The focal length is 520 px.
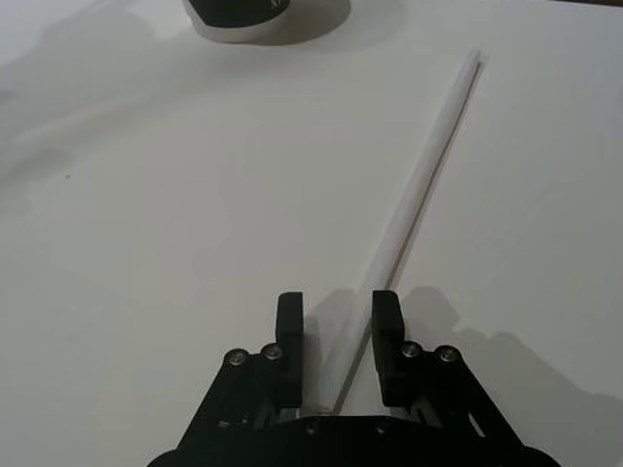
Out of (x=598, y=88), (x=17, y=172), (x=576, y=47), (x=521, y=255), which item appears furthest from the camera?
(x=576, y=47)

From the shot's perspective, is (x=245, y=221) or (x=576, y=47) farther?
(x=576, y=47)

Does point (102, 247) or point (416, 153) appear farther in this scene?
point (416, 153)

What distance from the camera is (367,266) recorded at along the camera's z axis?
20.1 cm

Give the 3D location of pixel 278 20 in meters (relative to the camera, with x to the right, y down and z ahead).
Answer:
(-0.020, -0.129, 0.304)

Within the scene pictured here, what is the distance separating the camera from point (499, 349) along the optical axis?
0.584ft

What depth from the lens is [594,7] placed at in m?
0.316

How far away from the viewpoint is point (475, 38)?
30.0cm

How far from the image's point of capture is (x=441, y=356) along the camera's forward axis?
0.151m

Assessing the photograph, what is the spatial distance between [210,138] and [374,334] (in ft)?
0.446

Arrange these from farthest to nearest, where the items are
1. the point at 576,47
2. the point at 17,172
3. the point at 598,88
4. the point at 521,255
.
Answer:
the point at 576,47 → the point at 598,88 → the point at 17,172 → the point at 521,255

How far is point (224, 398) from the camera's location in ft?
0.465

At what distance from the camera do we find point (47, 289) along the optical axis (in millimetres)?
197

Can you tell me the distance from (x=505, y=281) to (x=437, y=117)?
0.099 m

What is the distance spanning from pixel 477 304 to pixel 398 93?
0.422 feet

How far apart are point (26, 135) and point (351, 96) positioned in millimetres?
169

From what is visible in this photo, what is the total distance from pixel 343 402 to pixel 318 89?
0.550 ft

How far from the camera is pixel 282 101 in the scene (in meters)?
0.268

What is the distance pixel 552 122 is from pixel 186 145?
181mm

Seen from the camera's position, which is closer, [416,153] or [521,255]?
[521,255]

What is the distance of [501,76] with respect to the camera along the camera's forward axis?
0.277 metres

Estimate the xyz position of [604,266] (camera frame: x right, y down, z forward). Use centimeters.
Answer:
(11.2, 1.2, 19.9)

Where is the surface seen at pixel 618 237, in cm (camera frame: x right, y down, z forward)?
(12.3, 0.1, 20.8)
